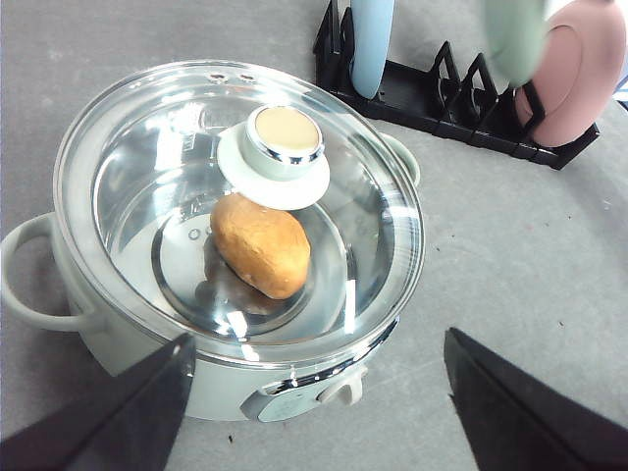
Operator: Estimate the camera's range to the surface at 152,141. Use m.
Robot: It's roughly 0.333 m from the lens.
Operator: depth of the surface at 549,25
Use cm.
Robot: 64.3 cm from the camera.
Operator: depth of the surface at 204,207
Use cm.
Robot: It's 39.9 cm away.
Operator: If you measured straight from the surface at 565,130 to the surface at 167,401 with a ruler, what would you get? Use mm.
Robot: Somewhere around 674 mm.
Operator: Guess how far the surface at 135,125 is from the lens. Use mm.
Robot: 313 mm or so.
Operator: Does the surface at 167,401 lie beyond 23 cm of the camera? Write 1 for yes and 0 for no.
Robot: 0
